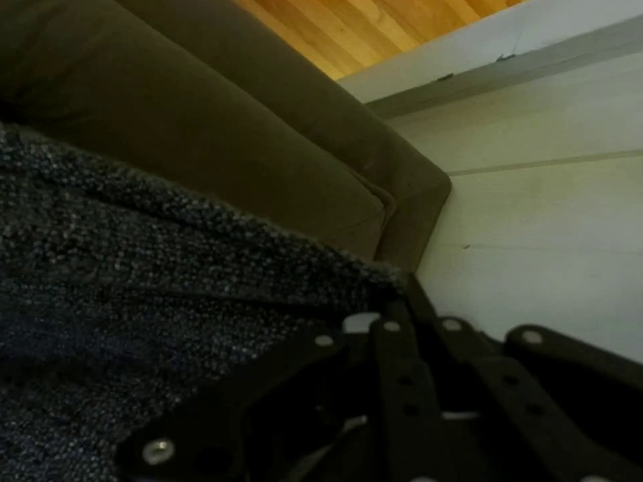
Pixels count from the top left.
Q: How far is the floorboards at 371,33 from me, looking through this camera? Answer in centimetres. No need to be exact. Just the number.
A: 146
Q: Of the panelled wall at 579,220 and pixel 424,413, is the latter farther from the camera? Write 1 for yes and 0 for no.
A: 0
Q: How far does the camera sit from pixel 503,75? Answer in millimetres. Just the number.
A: 527
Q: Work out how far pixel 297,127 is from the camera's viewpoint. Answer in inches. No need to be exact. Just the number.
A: 15
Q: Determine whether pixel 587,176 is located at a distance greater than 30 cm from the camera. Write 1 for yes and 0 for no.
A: 1
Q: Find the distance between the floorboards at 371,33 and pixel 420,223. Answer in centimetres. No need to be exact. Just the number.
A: 113
